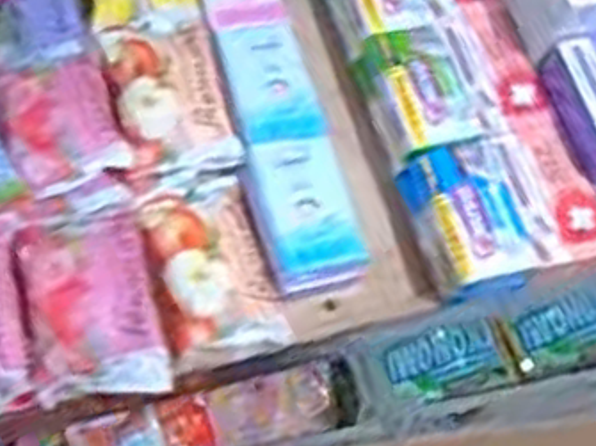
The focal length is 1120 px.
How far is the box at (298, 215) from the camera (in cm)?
64.7
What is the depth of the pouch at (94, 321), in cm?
60.5
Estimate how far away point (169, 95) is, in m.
0.657
